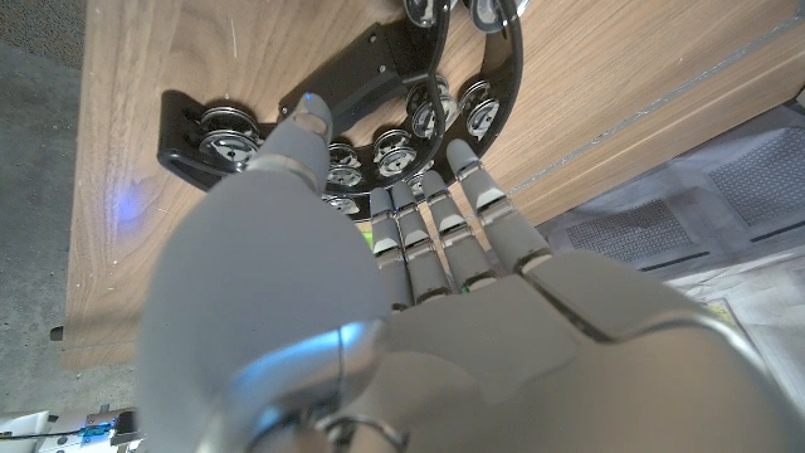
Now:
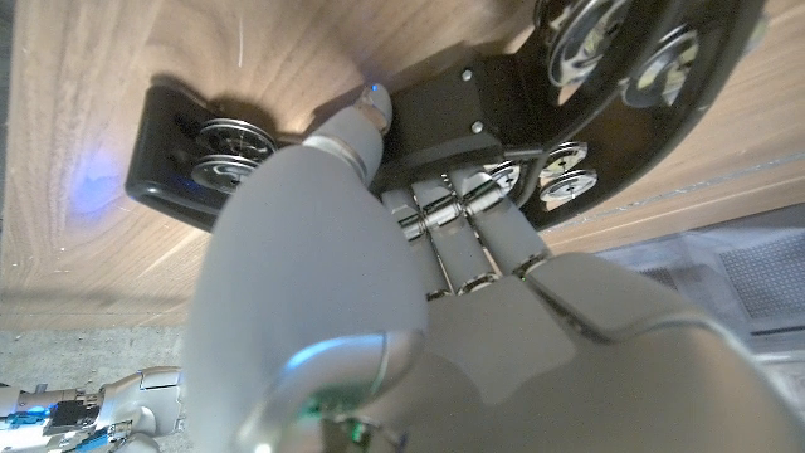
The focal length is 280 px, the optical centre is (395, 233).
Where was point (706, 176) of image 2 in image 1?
[660, 92]
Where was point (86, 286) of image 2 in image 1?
[133, 304]
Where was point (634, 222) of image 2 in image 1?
[614, 156]
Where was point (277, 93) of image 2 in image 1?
[265, 76]
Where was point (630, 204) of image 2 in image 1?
[600, 135]
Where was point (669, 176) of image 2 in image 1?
[624, 98]
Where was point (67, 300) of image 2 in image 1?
[118, 324]
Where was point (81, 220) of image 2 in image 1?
[128, 228]
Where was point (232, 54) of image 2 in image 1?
[229, 48]
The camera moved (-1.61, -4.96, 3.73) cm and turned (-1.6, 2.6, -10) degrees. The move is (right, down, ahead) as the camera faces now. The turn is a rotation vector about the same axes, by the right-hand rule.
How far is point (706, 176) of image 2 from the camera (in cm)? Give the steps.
In image 1: (660, 92)
Lens distortion: small, but non-square pixels can throw off triangulation
Depth ≈ 29.7 cm
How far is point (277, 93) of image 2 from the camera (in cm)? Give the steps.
In image 1: (265, 76)
Lens distortion: small, but non-square pixels can throw off triangulation
Depth ≈ 13.7 cm
